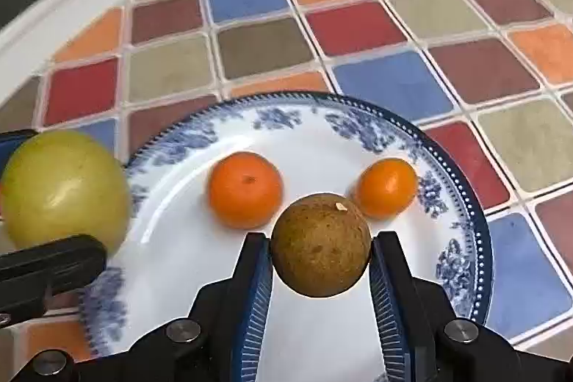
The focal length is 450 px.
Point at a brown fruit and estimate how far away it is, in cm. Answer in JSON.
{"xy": [319, 246], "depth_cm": 11.1}
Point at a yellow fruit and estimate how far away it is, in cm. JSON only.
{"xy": [62, 186], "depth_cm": 12.1}
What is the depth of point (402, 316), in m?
0.084
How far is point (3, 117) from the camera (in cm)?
31.1
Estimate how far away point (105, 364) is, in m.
0.070
